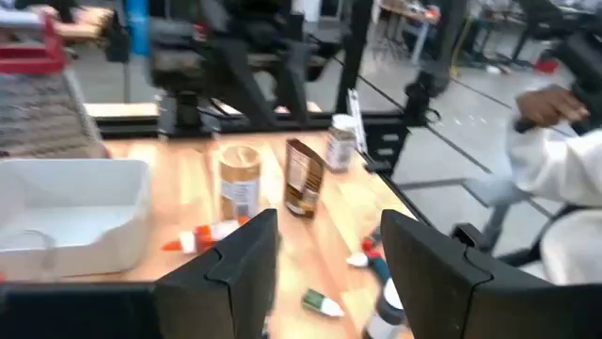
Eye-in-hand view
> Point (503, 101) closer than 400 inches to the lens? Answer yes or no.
yes
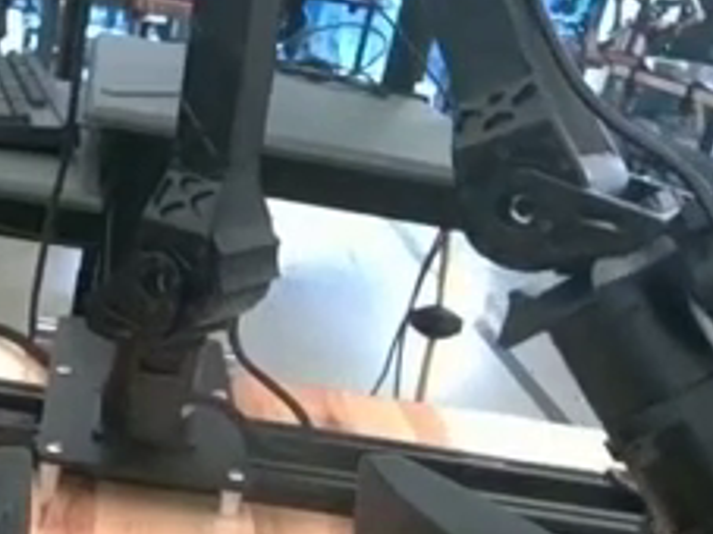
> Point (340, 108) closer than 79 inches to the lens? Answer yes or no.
yes
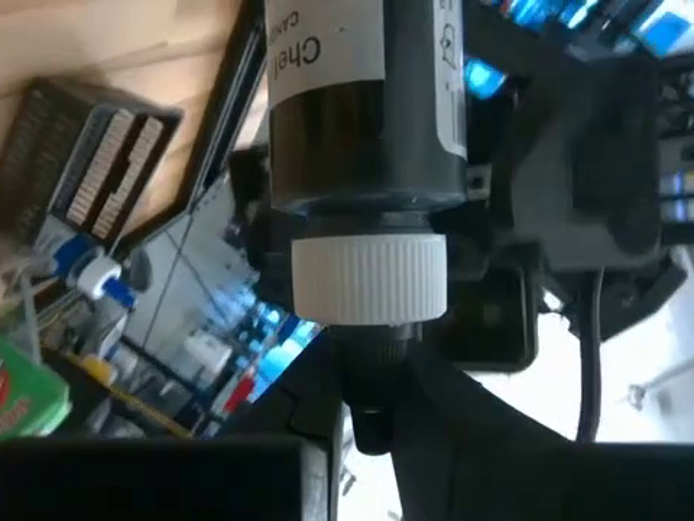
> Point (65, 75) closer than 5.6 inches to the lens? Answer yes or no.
no
